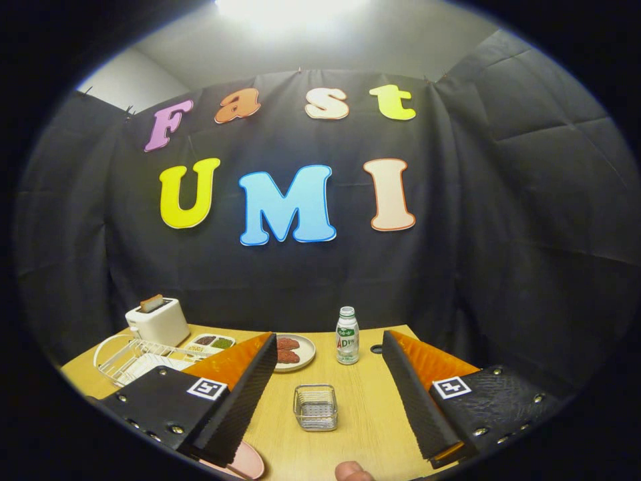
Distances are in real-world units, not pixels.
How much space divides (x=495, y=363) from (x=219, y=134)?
4.686 ft

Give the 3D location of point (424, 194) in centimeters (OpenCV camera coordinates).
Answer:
(37.4, -19.5, 71.7)

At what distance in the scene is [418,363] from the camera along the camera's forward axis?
8.9cm

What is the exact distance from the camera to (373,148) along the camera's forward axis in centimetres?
72.6

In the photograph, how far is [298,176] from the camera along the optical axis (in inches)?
28.81

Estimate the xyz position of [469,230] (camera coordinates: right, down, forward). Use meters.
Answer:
(0.545, -0.050, 0.674)

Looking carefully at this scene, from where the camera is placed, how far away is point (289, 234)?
0.739 m

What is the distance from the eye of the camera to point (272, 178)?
2.413 ft

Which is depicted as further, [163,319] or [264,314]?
[264,314]

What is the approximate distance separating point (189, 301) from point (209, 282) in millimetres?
153

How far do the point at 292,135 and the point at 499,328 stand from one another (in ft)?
3.500

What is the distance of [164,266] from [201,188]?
1.301 feet

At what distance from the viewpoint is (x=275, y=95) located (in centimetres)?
72.8

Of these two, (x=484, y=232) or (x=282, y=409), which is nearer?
(x=282, y=409)

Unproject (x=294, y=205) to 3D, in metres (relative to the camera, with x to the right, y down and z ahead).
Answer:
(-0.088, -0.137, 0.735)

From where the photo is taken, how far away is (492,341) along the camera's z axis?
0.484 meters

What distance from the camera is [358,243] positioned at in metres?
0.733

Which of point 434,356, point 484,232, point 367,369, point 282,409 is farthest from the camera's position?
point 484,232

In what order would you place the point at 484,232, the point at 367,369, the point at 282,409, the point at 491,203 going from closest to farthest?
the point at 282,409 → the point at 367,369 → the point at 491,203 → the point at 484,232

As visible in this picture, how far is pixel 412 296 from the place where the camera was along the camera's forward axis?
0.736m

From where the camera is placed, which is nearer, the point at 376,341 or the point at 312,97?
the point at 376,341

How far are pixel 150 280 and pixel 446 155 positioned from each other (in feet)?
4.518

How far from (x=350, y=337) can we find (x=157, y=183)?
1.002 metres
